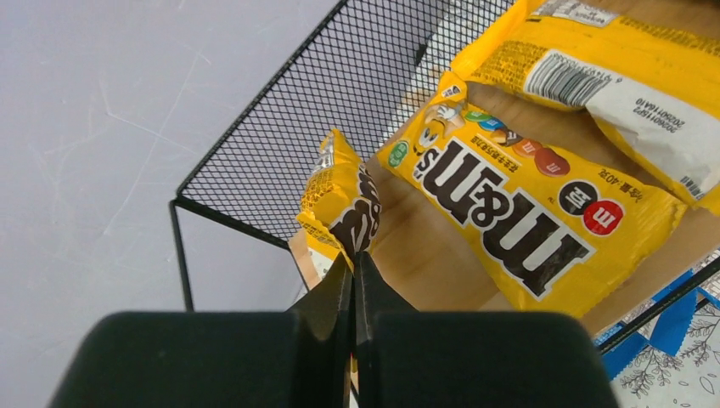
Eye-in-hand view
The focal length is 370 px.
Looking at this photo, what's the depth of the spot at pixel [91, 199]? [cm] Use a full sentence.
The distance between the lens and the spot at pixel [91, 199] is 30.5 cm.
How far does the camera sit from the spot at pixel [59, 133]? [cm] Use a full sentence.
The estimated depth of the spot at pixel [59, 133] from the camera is 27.7 cm.
For this image, determine the depth of the spot at pixel [89, 52]. [cm] Use a full sentence.
The photo places the spot at pixel [89, 52] at a depth of 27.4 cm.
